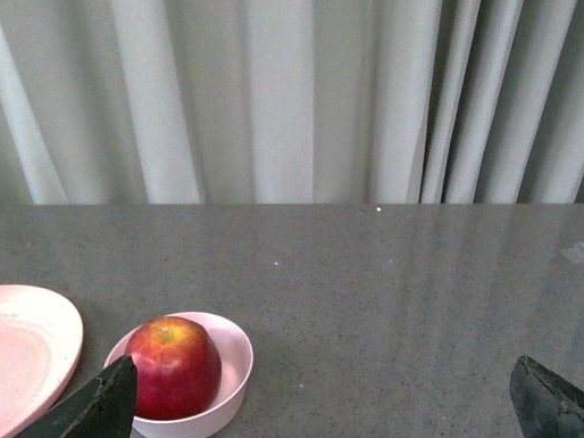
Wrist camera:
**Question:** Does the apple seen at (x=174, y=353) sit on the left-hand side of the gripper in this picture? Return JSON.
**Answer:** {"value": true}

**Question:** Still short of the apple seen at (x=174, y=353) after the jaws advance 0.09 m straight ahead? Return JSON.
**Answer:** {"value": true}

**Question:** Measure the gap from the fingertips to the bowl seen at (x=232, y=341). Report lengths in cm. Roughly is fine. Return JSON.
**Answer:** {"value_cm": 31}

